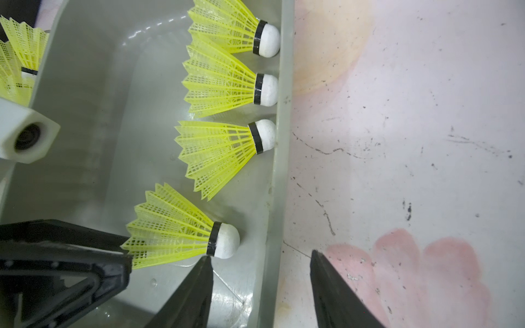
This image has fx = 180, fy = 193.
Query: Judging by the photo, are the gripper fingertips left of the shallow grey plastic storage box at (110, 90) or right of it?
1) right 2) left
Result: 1
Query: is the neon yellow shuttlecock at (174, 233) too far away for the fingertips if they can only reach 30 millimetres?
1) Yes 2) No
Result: 1
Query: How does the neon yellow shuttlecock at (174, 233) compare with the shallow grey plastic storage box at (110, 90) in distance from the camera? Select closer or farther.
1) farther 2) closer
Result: 2
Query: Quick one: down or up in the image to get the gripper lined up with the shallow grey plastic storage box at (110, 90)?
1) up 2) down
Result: 1
